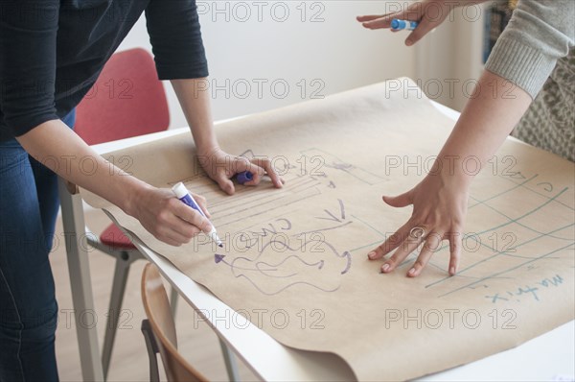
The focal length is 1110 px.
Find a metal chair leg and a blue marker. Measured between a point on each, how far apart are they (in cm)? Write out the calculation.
Metal chair leg: pixel (115, 308), depth ≈ 272.5 cm
Blue marker: pixel (194, 204), depth ≈ 188.2 cm
Offset across the image ≈ 37.4 cm
Depth offset = 272.5 − 188.2 = 84.3 cm
Distance = √(offset across the image² + depth offset²) = √(37.4² + 84.3²) = 92.2 cm
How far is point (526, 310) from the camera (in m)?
1.716
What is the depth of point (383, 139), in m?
2.329
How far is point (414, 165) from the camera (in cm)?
221.4
